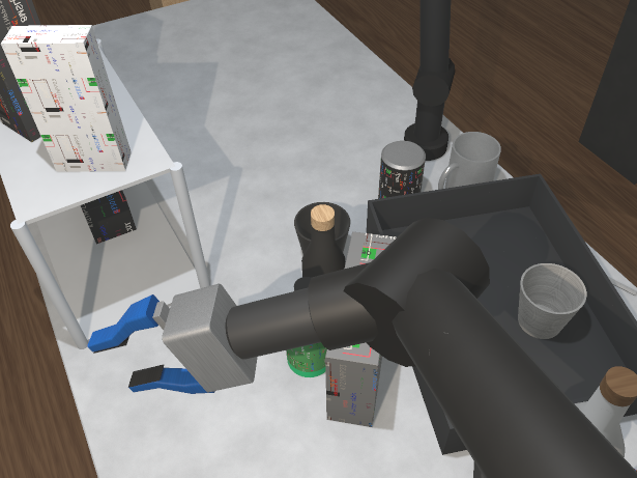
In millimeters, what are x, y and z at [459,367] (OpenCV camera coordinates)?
(72, 66, 322)

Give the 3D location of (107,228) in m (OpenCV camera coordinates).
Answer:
(-0.352, -0.017, 1.049)

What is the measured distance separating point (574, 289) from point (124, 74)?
1.049m

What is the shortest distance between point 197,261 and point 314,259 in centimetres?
20.6

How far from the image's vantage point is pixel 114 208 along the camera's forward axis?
1.029m

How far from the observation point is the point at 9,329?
6.205ft

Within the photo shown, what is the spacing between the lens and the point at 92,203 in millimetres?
1015

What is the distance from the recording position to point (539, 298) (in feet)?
3.124

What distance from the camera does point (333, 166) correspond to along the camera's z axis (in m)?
1.191

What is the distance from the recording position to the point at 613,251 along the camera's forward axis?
204.6 cm

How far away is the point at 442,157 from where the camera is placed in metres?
1.202

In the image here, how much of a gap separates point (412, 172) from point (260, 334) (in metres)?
0.636

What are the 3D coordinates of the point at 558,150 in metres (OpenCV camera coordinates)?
(0.916, -0.336, 2.385)

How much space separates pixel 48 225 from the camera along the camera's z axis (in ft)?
3.586

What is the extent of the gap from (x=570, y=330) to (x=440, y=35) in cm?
50.5

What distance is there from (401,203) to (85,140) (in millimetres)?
503

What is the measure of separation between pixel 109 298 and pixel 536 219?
721 millimetres

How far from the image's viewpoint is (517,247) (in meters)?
1.043
